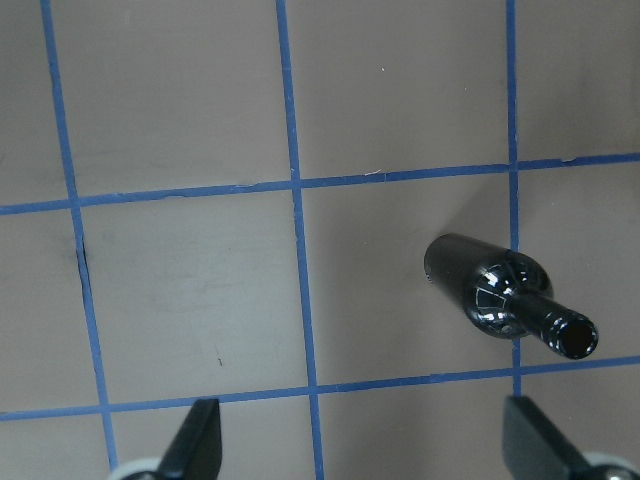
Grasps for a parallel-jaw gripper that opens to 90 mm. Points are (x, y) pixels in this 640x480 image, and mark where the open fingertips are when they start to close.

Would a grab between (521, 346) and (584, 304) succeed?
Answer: Yes

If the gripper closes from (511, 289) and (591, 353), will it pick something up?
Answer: Yes

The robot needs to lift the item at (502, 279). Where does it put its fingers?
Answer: [[523, 349], [564, 286]]

